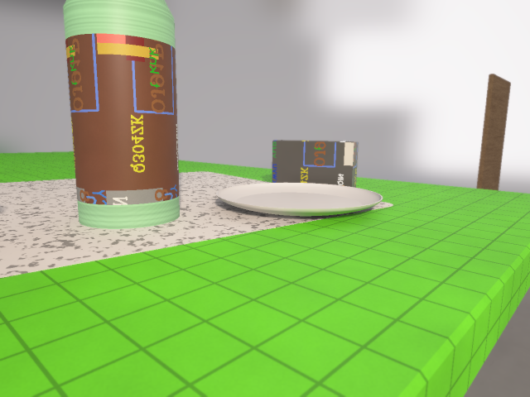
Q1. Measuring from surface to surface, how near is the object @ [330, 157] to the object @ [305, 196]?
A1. Approx. 1.8 cm.

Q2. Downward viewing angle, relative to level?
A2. Approx. 10 deg.

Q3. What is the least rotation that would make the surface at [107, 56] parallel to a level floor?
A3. Approx. 90 deg.

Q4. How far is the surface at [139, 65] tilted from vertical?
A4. Approx. 0 deg.

